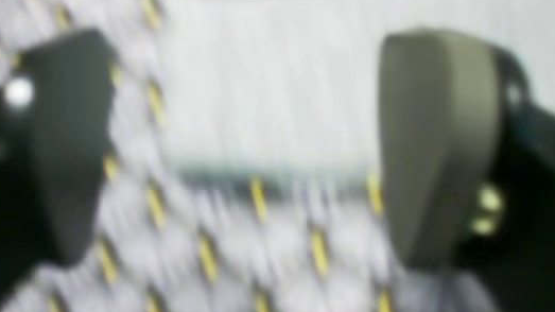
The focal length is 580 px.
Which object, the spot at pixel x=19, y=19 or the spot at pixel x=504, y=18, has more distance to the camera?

The farther one is the spot at pixel x=19, y=19.

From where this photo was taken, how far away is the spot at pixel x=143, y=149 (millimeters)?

It's 214 millimetres away.

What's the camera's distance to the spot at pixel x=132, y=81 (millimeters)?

Around 218 millimetres.

